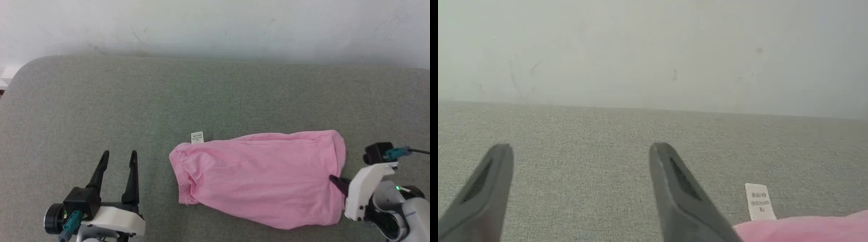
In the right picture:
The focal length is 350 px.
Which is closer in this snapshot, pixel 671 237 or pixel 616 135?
pixel 671 237

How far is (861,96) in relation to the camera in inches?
25.68

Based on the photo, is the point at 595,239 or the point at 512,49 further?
the point at 512,49

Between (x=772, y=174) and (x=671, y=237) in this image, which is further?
(x=772, y=174)

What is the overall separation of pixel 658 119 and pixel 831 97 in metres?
0.371

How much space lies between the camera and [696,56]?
57.0cm

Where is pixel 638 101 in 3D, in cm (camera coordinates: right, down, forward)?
(-2.4, -3.3, 60.0)

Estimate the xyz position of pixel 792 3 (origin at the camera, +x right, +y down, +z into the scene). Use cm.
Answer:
(20.3, -17.4, 54.2)

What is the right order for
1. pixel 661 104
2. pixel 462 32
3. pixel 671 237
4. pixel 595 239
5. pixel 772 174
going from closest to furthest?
pixel 671 237 < pixel 595 239 < pixel 772 174 < pixel 462 32 < pixel 661 104

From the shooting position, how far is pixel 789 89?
62.6 centimetres

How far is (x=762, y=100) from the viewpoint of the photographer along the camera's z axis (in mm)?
631

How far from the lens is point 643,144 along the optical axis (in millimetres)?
359

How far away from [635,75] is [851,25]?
33.4cm

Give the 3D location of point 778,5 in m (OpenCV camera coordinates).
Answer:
(0.182, -0.172, 0.541)

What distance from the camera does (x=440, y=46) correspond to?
504 millimetres

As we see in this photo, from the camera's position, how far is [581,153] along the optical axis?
33.1 centimetres

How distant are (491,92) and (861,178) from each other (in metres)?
0.510

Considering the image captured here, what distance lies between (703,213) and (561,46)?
497mm

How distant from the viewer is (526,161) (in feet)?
1.021

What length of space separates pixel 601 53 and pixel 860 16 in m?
0.394

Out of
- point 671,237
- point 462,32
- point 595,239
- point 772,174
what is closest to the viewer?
point 671,237

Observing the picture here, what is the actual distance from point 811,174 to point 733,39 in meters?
0.277

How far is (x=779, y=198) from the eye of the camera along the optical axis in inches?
12.20
